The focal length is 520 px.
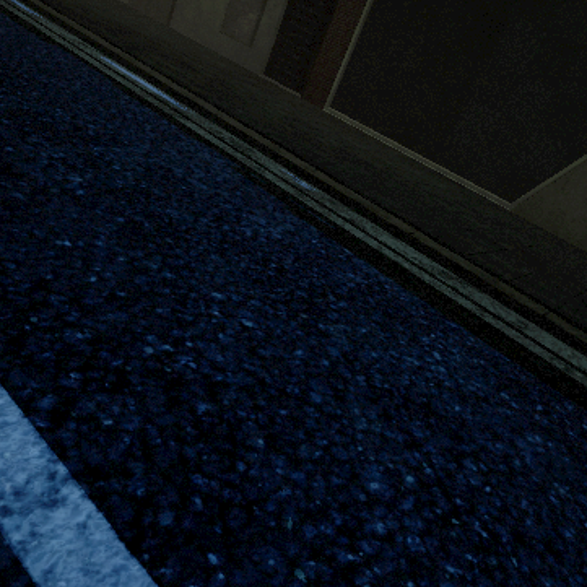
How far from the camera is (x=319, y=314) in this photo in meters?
2.39

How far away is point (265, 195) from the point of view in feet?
12.3

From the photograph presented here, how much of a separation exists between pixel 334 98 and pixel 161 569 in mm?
10424

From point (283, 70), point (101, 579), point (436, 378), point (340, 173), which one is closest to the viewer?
point (101, 579)

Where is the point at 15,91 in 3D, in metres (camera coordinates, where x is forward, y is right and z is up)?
(3.50, -1.81, 1.29)

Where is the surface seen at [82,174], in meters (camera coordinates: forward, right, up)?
(2.71, -1.08, 0.59)

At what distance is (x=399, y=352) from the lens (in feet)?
7.81

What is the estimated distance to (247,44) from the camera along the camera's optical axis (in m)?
11.5

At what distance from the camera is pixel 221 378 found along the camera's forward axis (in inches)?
65.6

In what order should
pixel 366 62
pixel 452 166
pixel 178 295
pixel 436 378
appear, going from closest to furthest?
1. pixel 178 295
2. pixel 436 378
3. pixel 452 166
4. pixel 366 62

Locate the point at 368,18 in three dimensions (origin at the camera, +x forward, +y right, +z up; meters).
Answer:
(9.90, 1.34, 4.89)

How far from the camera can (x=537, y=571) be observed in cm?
145

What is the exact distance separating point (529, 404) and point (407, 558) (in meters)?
1.43

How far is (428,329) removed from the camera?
2777mm

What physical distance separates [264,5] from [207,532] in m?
11.8

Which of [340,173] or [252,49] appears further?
[252,49]

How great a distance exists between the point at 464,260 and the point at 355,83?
682cm

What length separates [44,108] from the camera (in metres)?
3.45

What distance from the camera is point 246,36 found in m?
11.4

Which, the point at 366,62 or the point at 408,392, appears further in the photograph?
the point at 366,62

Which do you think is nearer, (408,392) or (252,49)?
(408,392)

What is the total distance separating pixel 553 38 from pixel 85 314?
8.81 metres

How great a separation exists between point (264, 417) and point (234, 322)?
0.53m
